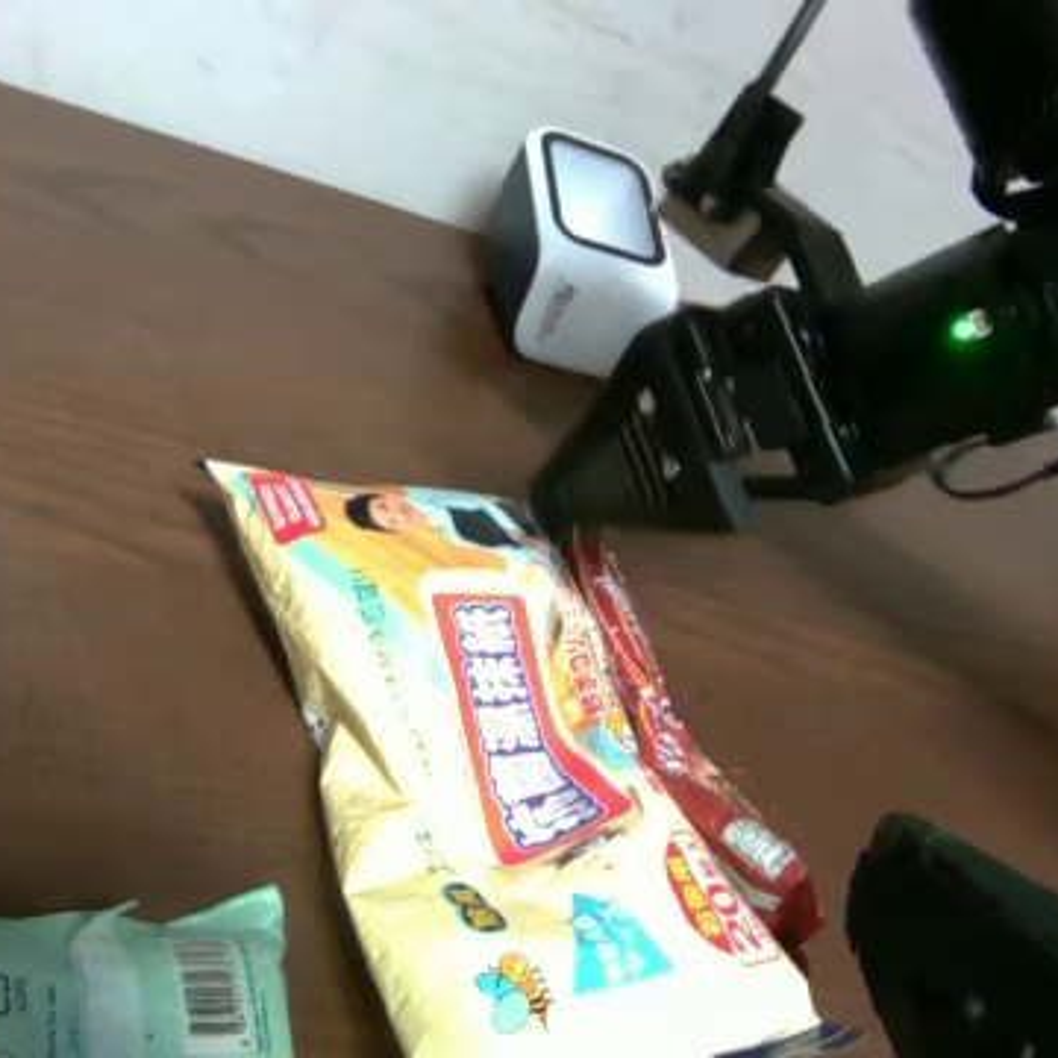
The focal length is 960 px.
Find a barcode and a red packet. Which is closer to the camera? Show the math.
Barcode: pixel (213, 971), depth ≈ 20.5 cm
Red packet: pixel (768, 868), depth ≈ 27.7 cm
Comparison: 20.5 < 27.7
Closer to the camera: barcode
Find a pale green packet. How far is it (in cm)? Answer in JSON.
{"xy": [86, 983], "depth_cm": 19.2}
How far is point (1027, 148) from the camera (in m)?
0.250
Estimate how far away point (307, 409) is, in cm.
40.5
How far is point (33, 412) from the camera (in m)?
0.340
